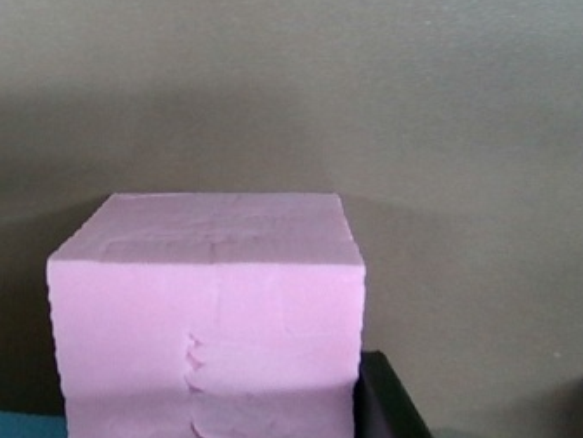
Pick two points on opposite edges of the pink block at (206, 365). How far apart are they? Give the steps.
True size ≈ 6.3 cm
Endpoints: (58, 365), (356, 365)
Size in the image = 356 − 58 = 298 px
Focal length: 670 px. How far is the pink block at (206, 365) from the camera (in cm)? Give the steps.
Depth = focal length × true size / size in the image = 670 × 6.3 / 298 = 14.2 cm
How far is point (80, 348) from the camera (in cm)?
14.3
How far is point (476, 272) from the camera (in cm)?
18.4
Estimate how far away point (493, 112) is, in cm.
17.8
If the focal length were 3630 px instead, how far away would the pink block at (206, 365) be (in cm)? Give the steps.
Depth = focal length × true size / size in the image = 3630 × 6.3 / 298 = 76.7 cm
